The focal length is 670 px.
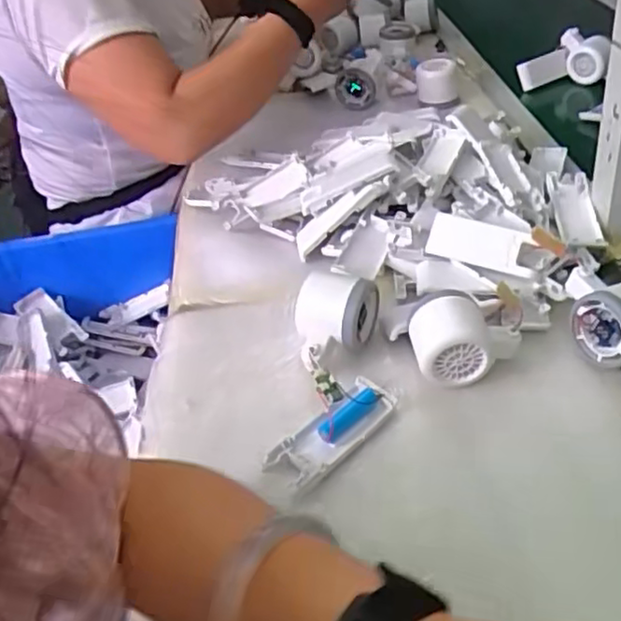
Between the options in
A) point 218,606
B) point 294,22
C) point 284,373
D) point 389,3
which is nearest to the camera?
point 218,606

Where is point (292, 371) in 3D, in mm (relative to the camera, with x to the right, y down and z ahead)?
(-13, 47, 540)

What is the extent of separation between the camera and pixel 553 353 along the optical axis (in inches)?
20.67

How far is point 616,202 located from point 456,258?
0.164 metres

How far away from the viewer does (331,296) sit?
1.785 ft

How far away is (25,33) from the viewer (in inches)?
31.91

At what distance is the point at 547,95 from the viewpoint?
0.956 meters

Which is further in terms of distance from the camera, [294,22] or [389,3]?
[389,3]

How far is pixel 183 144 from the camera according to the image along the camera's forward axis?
0.873m

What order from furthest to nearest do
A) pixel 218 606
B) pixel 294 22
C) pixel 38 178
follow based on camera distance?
pixel 38 178, pixel 294 22, pixel 218 606

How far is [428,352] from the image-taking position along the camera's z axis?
0.490 meters

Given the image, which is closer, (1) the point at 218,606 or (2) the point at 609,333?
(1) the point at 218,606

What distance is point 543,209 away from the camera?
2.031 ft

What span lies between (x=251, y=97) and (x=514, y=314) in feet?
1.461

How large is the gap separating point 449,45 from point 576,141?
35.8cm

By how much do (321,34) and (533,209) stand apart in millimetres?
627

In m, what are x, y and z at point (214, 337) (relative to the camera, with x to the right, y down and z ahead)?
(-0.081, 0.022, 0.588)

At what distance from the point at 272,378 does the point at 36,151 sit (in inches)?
21.50

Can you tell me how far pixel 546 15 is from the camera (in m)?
1.466

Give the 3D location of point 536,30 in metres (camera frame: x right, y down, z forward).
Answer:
(0.517, -0.642, 1.460)

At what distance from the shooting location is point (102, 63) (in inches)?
32.34

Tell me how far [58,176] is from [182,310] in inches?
15.93

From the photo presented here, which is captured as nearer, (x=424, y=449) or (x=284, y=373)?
(x=424, y=449)
